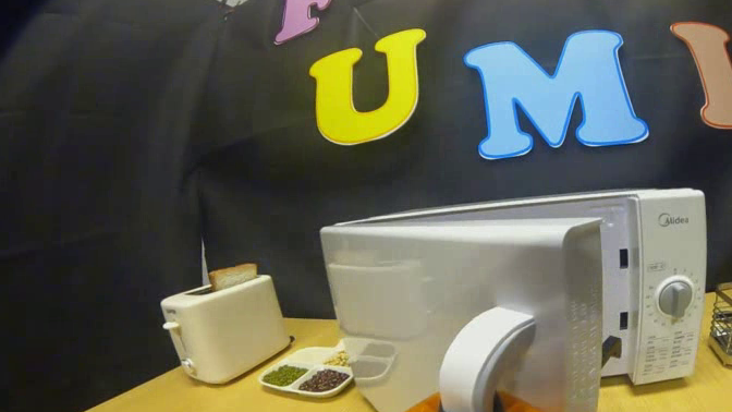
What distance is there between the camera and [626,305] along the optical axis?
261 mm

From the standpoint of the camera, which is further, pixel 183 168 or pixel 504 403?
pixel 183 168

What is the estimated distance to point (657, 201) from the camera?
0.780 ft

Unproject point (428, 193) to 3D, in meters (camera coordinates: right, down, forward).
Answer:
(0.127, -0.030, 0.726)

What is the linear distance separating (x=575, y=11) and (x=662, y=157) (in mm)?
427

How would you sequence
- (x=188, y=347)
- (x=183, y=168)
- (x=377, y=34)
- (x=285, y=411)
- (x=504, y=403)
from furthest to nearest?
(x=183, y=168), (x=377, y=34), (x=188, y=347), (x=285, y=411), (x=504, y=403)

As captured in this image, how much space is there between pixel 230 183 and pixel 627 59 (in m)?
1.054

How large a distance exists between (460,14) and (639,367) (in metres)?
0.867

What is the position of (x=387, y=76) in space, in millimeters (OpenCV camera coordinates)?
(30, -347, 792)

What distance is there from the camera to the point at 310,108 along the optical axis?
891 mm

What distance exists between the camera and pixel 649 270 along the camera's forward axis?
24.0 cm

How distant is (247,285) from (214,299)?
3.22 inches

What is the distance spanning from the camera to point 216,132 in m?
1.068

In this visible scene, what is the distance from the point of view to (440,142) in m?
0.719

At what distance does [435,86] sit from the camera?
733 millimetres

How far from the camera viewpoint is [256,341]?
0.564 m

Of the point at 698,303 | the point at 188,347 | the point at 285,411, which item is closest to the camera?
the point at 698,303

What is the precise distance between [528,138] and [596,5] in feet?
1.395

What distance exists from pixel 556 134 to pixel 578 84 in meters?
0.135

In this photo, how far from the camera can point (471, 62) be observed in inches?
27.43

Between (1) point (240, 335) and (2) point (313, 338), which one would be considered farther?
(2) point (313, 338)

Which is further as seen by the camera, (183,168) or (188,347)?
(183,168)

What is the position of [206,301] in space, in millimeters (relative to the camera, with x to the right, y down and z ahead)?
(-261, 154, 506)
